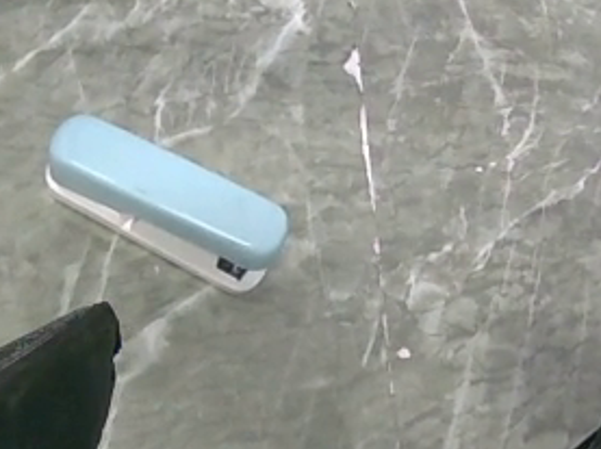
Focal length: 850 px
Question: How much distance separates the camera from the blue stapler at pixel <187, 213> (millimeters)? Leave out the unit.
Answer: 350

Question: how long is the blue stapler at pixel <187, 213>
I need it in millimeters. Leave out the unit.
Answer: 102

